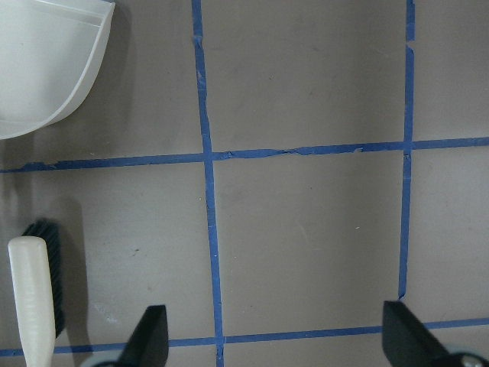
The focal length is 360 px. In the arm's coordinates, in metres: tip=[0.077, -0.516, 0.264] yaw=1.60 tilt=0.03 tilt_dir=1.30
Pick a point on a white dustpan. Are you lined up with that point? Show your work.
White dustpan: pixel (53, 40)
Going straight down, the gripper lands at: (250, 204)
Error right in the image ≈ -0.212 m
Error up in the image ≈ 0.190 m
Image right, in the arm's axes = (cos(yaw), sin(yaw)) = (cos(1.60), sin(1.60)) = (-0.029, 1.000)
Image up, in the arm's axes = (-sin(yaw), cos(yaw)) = (-1.000, -0.029)
Move = error right · image right + error up · image up = -0.212 · (-0.029, 1.000) + 0.190 · (-1.000, -0.029) = (-0.184, -0.218) m
Goal = tip + move = (0.077, -0.516) + (-0.184, -0.218) = (-0.107, -0.734) m
Distance to move = √((-0.184)² + (-0.218)²) = 0.285 m
Lined up (within 0.02 m)? 0.285 ≥ 0.02, so no
